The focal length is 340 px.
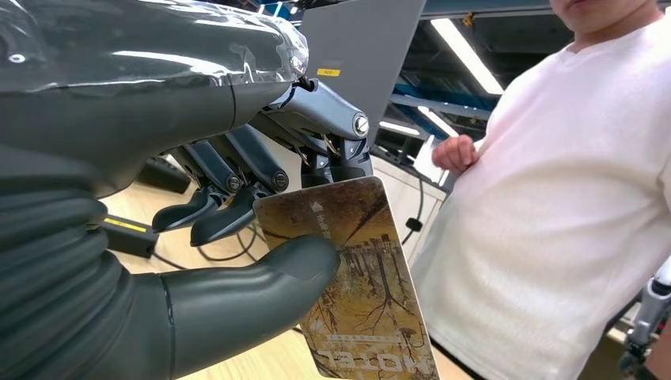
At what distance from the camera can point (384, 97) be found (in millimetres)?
507

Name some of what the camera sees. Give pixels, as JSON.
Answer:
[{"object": "card", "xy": [356, 284]}]
